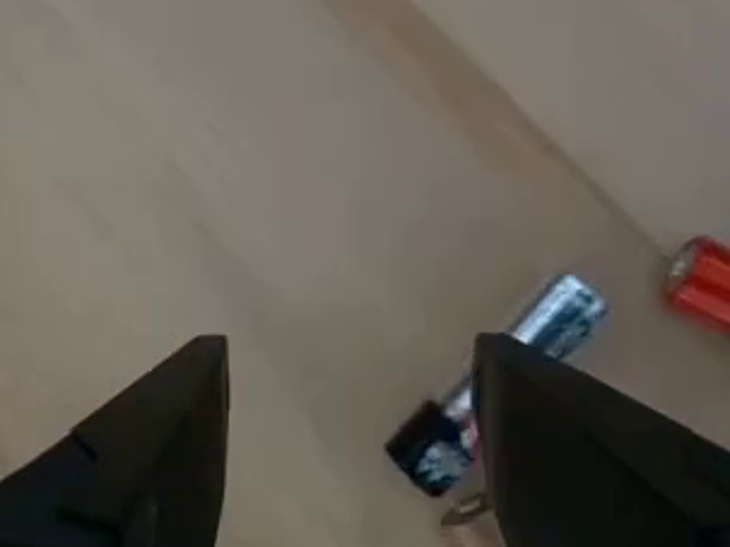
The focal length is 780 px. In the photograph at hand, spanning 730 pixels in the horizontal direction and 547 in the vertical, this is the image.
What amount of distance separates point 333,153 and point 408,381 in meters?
0.049

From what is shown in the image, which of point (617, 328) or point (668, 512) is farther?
point (617, 328)

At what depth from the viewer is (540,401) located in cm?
8.6

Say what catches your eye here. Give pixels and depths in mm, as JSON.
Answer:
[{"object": "silver battery", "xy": [557, 316], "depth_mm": 146}]

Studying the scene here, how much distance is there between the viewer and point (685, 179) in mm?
154

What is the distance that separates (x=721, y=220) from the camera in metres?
0.153

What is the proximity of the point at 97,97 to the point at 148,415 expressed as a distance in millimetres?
112

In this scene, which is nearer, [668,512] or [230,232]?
[668,512]

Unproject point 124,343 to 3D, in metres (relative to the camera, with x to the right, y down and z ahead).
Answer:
(-0.053, 0.015, 0.167)

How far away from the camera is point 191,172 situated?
0.541 feet

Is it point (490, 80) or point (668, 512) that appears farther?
point (490, 80)

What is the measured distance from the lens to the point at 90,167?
16.8cm

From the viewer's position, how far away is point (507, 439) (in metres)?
0.095

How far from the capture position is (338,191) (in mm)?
161

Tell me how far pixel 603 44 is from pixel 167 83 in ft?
0.294

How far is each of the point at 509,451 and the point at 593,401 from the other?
0.013 m

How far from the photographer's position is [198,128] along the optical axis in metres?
0.165

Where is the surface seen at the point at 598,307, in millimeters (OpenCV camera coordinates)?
(41, 6, 146)
